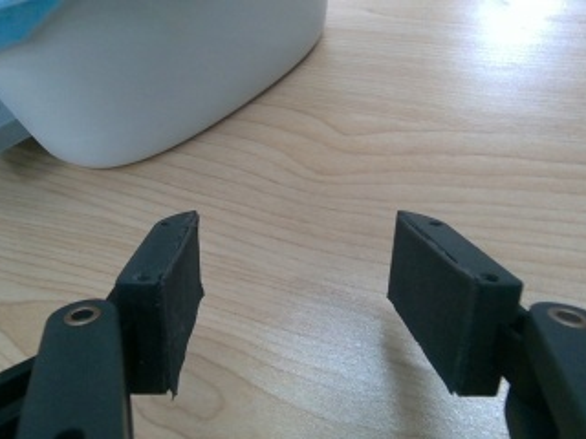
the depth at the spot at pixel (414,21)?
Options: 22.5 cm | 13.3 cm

22.5 cm

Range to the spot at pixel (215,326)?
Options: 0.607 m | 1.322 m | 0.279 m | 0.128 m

0.128 m

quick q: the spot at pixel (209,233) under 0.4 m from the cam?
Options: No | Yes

Yes

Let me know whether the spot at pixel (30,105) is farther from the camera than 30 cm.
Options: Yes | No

No

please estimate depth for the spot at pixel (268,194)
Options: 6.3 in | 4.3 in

6.3 in

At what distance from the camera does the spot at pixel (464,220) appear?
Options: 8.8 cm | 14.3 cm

14.3 cm

